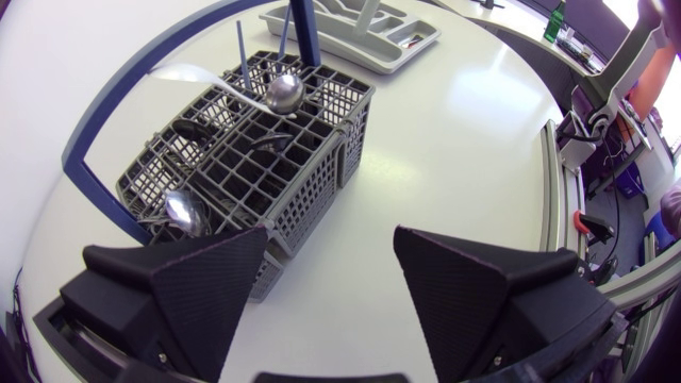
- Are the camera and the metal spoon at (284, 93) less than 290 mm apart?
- yes
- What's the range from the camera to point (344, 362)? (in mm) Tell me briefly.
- About 184 mm from the camera.
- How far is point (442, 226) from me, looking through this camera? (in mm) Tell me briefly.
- Estimated at 259 mm.
